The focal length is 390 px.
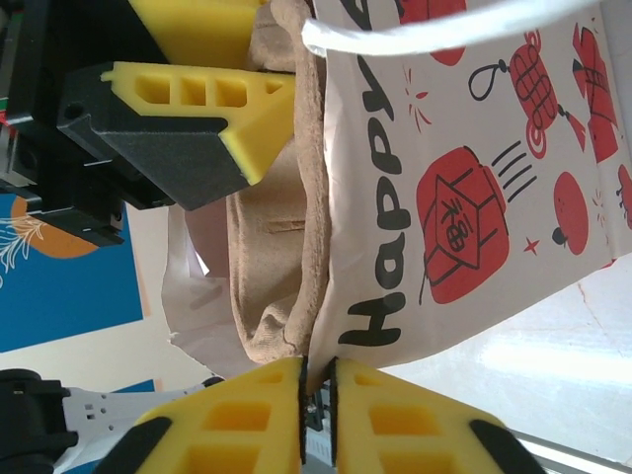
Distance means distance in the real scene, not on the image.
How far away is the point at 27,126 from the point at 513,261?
0.545 ft

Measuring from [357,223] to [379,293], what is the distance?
0.065 feet

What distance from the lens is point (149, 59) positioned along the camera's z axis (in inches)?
6.09

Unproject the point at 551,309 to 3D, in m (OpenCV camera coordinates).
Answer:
(0.175, 0.053, 0.283)

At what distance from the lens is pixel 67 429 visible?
1.130ft

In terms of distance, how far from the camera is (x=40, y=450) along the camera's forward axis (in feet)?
1.024

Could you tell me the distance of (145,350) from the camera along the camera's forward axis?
0.788 meters

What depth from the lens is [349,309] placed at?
95 mm

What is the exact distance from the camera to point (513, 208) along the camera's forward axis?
0.470 ft

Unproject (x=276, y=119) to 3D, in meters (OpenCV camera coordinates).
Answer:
(-0.013, -0.039, 0.129)

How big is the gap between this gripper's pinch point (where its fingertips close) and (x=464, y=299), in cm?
5.9

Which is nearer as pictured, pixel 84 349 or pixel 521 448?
pixel 521 448

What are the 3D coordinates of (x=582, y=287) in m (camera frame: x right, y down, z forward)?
(0.185, 0.035, 0.265)

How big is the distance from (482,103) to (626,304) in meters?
0.202

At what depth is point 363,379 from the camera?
79 millimetres

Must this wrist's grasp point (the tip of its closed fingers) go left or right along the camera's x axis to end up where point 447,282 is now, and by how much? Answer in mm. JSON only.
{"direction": "right", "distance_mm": 40}

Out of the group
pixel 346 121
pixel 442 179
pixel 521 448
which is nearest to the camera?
pixel 521 448

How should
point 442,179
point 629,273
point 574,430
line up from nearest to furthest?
point 442,179
point 629,273
point 574,430

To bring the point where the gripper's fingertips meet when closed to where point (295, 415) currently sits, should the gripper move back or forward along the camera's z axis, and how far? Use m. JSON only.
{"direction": "back", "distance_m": 0.029}

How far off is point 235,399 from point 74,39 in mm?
134

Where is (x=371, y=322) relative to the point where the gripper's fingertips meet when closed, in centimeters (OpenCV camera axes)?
(1.4, -1.2, 0.7)

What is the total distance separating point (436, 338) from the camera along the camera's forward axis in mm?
117

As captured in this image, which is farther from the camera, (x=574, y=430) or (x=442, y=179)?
(x=574, y=430)

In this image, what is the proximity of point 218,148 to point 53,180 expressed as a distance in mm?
58

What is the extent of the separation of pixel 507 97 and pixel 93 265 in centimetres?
78.9

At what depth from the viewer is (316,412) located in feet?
1.693

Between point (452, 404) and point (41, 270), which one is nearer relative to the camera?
point (452, 404)
